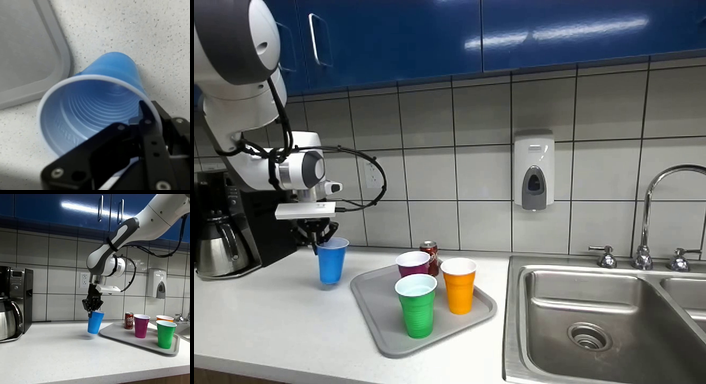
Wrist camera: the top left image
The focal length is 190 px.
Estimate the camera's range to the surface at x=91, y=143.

About 105 mm.

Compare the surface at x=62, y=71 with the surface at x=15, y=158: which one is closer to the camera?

The surface at x=62, y=71.

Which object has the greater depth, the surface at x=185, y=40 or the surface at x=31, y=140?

The surface at x=31, y=140.

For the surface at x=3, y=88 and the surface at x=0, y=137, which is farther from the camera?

The surface at x=0, y=137.

